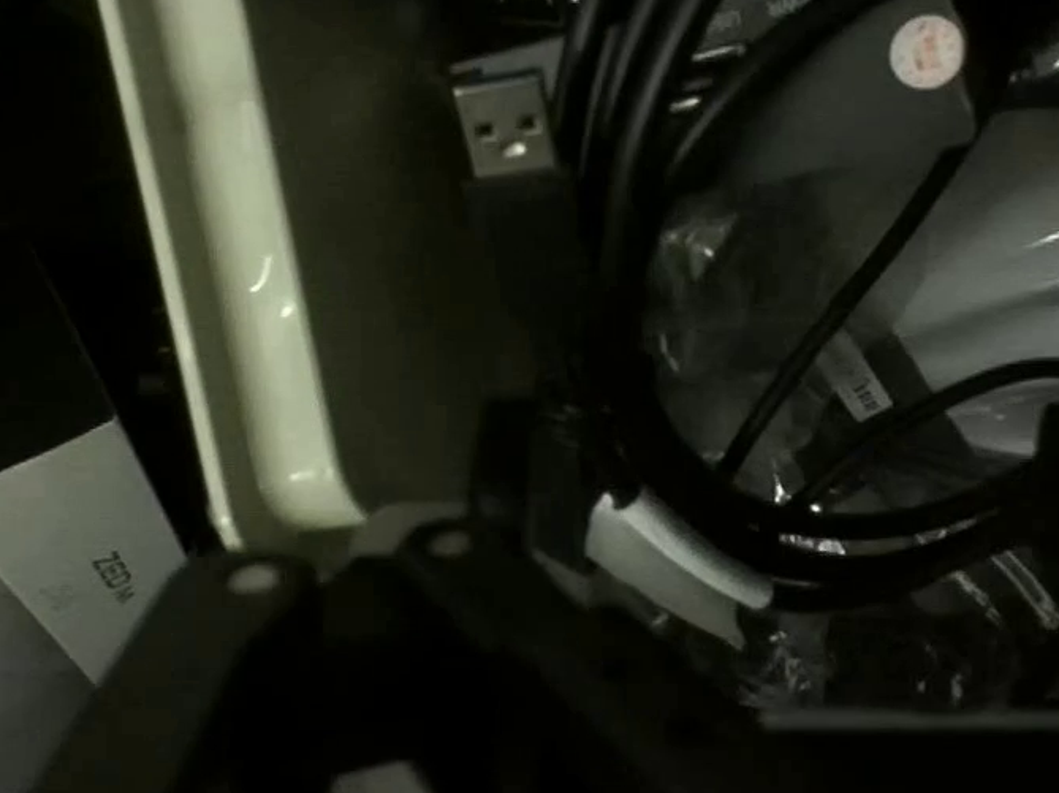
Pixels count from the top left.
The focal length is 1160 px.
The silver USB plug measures 1.3 centimeters across.
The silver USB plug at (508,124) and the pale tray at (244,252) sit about 4.4 centimeters from each other.
